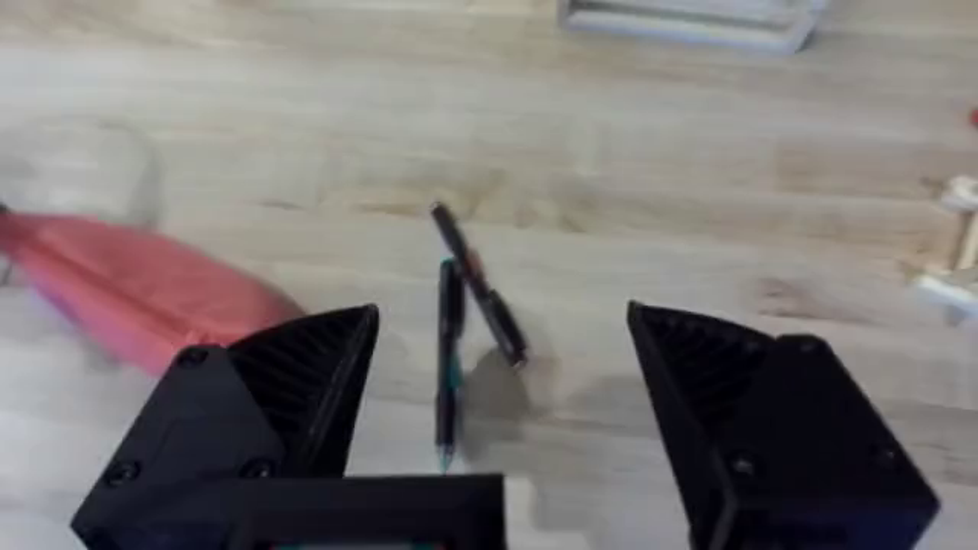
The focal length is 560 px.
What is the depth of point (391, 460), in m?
0.373
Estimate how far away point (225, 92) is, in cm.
46.1
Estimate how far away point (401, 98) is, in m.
0.443
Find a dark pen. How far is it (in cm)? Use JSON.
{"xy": [497, 313], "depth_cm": 38.2}
